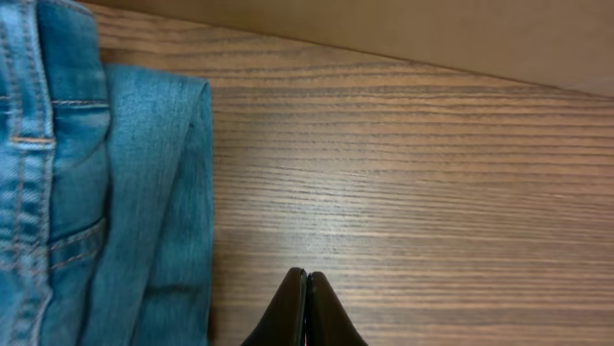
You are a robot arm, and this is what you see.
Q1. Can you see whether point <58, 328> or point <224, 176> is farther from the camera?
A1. point <224, 176>

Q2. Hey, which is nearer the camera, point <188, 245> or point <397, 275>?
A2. point <188, 245>

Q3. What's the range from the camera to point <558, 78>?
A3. approx. 8.8 in

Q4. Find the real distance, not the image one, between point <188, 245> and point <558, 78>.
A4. approx. 10.8 in

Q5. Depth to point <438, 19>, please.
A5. approx. 6.7 in

